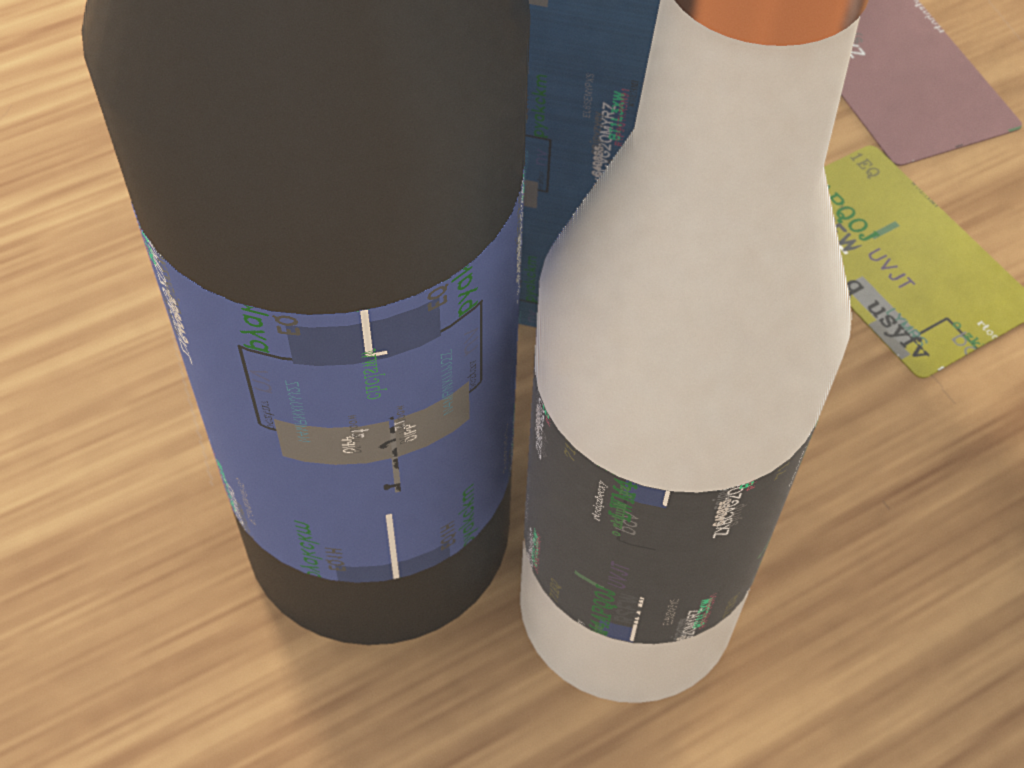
**Question:** How do the card at (915,267) and the point at (386,414) compare, which is closer to the camera? Answer in a sentence.
**Answer:** Of the two, the card at (915,267) and the point at (386,414), the one nearest the camera is the point at (386,414).

**Question:** Tell me the distance from the viewpoint to the point at (516,521). Answer in a sentence.
**Answer:** From the viewpoint of this photo, the point at (516,521) is 38.0 cm away.

**Question:** camera to the point at (522,460) distance pls
Answer in a sentence.
**Answer:** Relative to the camera, the point at (522,460) sits at a depth of 39.1 cm.

**Question:** Could you check if the point at (759,176) is closer to the camera than 9.3 cm?
**Answer:** no

**Question:** I'd like to know which is nearer the camera: the point at (674,626) or the point at (782,58). Answer in a sentence.
**Answer:** Of the point at (674,626) and the point at (782,58), nearest the camera position is the point at (782,58).

**Question:** At what distance from the camera does the point at (192,93) appear? Answer in a sentence.
**Answer:** By my estimate, the point at (192,93) is 19.9 cm from the camera.

**Question:** Quick check: how far is the card at (915,267) from the point at (192,93)? Answer in a sentence.
**Answer:** The straight-line distance between the card at (915,267) and the point at (192,93) is 29.8 cm.

